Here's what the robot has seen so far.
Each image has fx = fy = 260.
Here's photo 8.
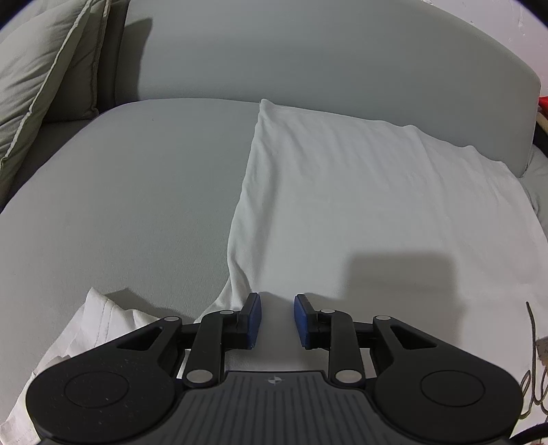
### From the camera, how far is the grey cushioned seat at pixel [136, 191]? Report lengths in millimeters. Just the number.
205

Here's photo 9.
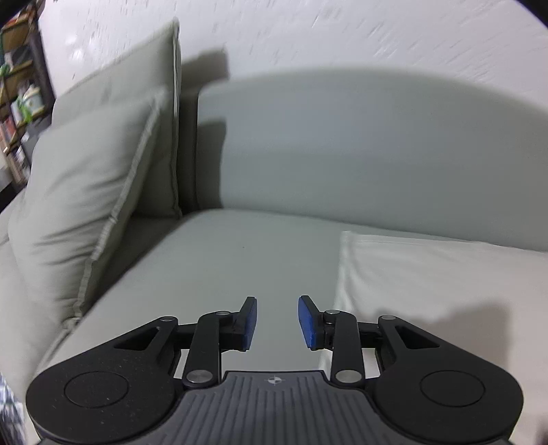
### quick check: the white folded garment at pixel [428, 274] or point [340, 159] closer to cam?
white folded garment at pixel [428, 274]

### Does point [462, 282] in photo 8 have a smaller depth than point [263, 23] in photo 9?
Yes

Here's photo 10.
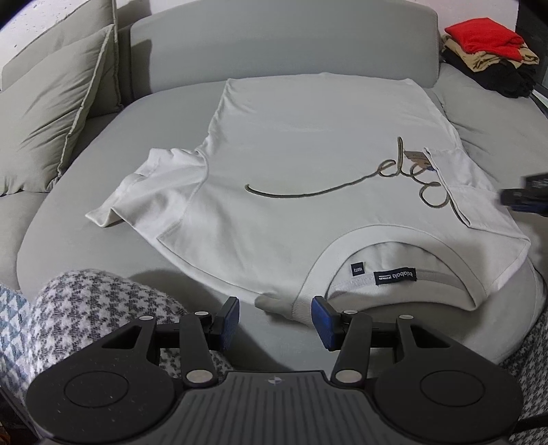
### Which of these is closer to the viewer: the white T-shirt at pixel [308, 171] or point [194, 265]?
point [194, 265]

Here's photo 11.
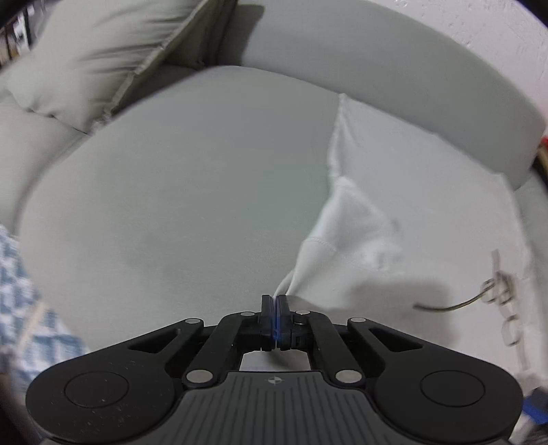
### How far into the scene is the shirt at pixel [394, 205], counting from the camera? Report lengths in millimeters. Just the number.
280

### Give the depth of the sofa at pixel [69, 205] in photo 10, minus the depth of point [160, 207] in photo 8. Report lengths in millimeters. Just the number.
132

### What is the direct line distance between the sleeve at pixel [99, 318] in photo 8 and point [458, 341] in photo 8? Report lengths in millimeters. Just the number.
223

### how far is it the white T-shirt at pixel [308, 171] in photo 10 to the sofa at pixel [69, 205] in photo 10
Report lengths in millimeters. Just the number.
392

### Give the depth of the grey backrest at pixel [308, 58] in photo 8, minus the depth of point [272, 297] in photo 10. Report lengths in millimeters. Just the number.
134

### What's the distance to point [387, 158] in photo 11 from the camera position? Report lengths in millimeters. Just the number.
340

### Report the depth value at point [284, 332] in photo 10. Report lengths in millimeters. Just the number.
187

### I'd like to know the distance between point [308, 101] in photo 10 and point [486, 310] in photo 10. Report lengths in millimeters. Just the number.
425

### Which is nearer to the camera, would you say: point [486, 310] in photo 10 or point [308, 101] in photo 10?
point [486, 310] in photo 10

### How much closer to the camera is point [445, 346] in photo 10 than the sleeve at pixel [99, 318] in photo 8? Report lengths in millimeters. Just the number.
47

